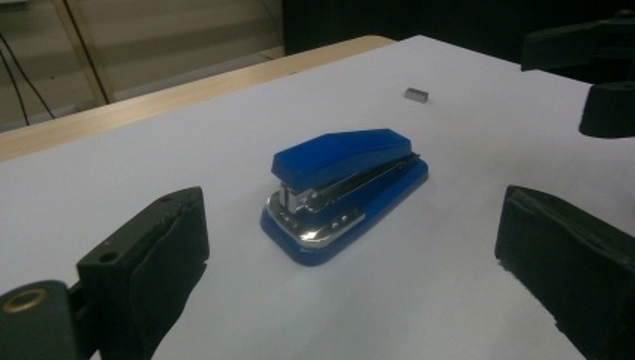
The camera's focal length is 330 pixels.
Q1. The stapler at [349, 173] — real length (cm)? Answer in JSON.
A1. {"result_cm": 11.3}

Q2. In this picture, how far from the camera is the stapler at [349, 173] (cm)? Answer in JSON.
A2. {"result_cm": 19.7}

